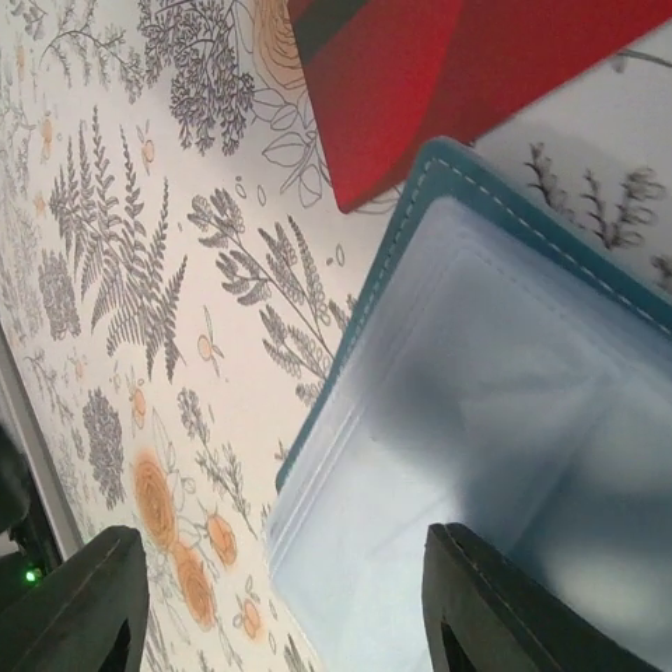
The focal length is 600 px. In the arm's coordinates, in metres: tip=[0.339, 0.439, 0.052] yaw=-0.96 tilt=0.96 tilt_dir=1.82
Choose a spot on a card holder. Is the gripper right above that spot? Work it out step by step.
Card holder: at (539, 412)
Going straight down, the gripper lands at: (398, 516)
Error right in the image ~ 0.025 m
Error up in the image ~ 0.024 m
Image right, in the arm's axes = (cos(yaw), sin(yaw)) = (cos(-0.96), sin(-0.96)) = (0.574, -0.819)
Image up, in the arm's axes = (-sin(yaw), cos(yaw)) = (0.819, 0.574)
Move = error right * image right + error up * image up = 0.025 * (0.574, -0.819) + 0.024 * (0.819, 0.574) = (0.034, -0.007) m
Goal = tip + move = (0.339, 0.439) + (0.034, -0.007) = (0.373, 0.432) m
Length of the move = sqrt(0.034**2 + (-0.007)**2) = 0.035 m
Lined up (within 0.02 m)? 0.035 >= 0.02, so no
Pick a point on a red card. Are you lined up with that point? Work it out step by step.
Red card: at (424, 69)
Going straight down, the gripper lands at: (398, 516)
Error right in the image ~ -0.007 m, after correcting for the viewing angle (in raw pixels, the point is right of the landing spot)
Error up in the image ~ 0.079 m
Image right, in the arm's axes = (cos(yaw), sin(yaw)) = (cos(-0.96), sin(-0.96)) = (0.574, -0.819)
Image up, in the arm's axes = (-sin(yaw), cos(yaw)) = (0.819, 0.574)
Move = error right * image right + error up * image up = -0.007 * (0.574, -0.819) + 0.079 * (0.819, 0.574) = (0.061, 0.051) m
Goal = tip + move = (0.339, 0.439) + (0.061, 0.051) = (0.400, 0.490) m
Length of the move = sqrt(0.061**2 + 0.051**2) = 0.080 m
Lined up (within 0.02 m)? 0.080 >= 0.02, so no
